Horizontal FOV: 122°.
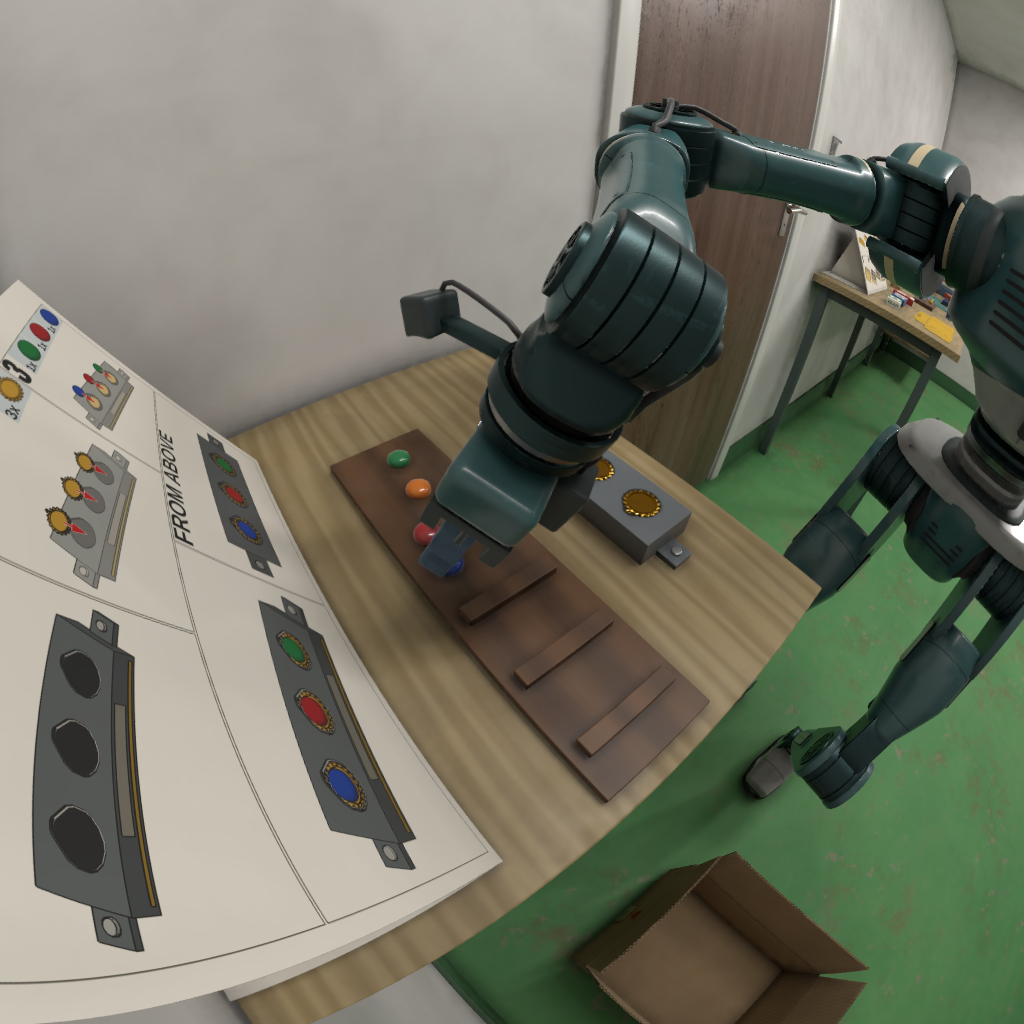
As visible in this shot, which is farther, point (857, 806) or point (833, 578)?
point (857, 806)

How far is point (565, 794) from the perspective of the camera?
25.3cm

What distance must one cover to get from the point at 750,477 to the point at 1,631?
6.508ft

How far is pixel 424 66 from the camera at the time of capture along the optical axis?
1.136ft

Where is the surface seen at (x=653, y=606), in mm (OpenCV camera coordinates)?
(108, 72, 352)

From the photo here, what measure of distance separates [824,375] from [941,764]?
2.026 meters

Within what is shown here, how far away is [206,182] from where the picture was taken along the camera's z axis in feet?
1.001

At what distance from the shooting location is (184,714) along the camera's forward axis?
13.7 centimetres

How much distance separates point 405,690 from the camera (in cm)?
29.7

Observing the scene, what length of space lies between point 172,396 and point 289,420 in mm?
140

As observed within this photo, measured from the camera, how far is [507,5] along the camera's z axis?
1.081 ft

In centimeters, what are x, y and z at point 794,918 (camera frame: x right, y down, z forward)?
(48.5, 69.8, 51.3)

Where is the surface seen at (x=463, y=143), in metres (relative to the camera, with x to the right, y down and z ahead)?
(-0.056, -0.423, 0.439)

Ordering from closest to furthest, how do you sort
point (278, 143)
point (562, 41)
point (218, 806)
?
1. point (218, 806)
2. point (278, 143)
3. point (562, 41)

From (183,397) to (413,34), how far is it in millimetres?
457

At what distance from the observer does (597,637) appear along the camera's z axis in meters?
0.323

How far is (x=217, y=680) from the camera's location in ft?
0.552

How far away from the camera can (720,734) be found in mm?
1030

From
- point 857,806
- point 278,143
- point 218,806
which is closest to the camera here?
point 218,806

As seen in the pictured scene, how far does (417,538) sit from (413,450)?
0.119 metres

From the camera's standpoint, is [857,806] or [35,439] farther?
[857,806]

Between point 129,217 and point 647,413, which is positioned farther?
point 647,413

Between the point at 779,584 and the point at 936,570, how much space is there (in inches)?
16.58
